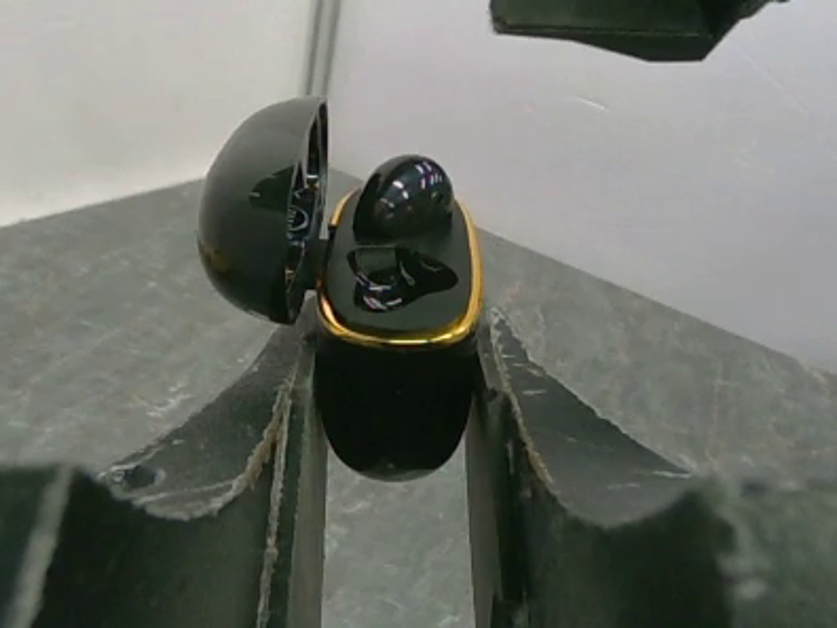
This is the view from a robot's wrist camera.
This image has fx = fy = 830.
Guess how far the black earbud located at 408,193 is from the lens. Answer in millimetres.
About 125 mm

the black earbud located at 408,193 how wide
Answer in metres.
About 0.015 m

